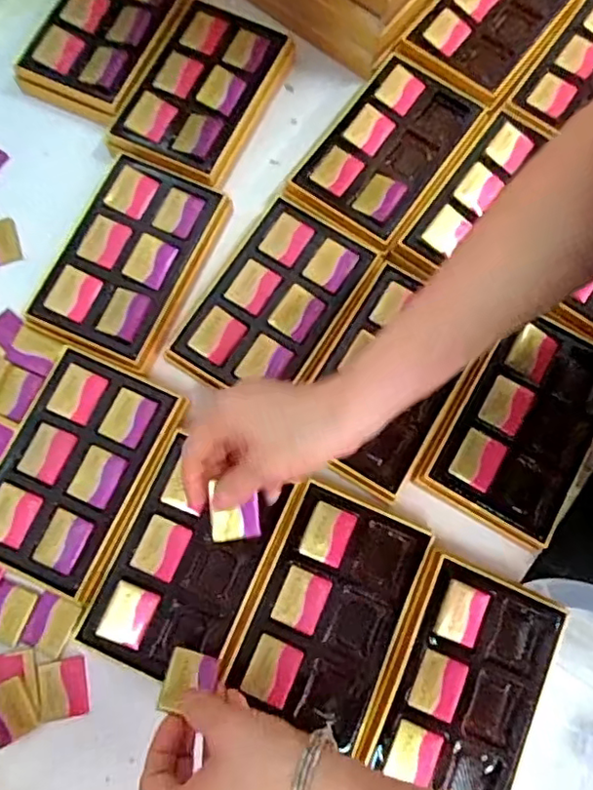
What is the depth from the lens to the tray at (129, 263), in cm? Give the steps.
Edges: (175, 175), (85, 348)
Physical span across the view ≈ 16.0 cm
Span in the image = √((175 − 85)² + (348 − 175)²) = 195 px
Focal length ≈ 610 px
Depth = focal length × physical span ÷ span in the image = 610 × 16.0 ÷ 195 = 50.1 cm
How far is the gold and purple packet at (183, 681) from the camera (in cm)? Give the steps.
Edges: (196, 652), (177, 713)
Physical span across the view ≈ 4.1 cm
Span in the image = √((196 − 177)² + (713 − 652)²) = 64 px
Depth = focal length × physical span ÷ span in the image = 610 × 4.1 ÷ 64 = 39.1 cm
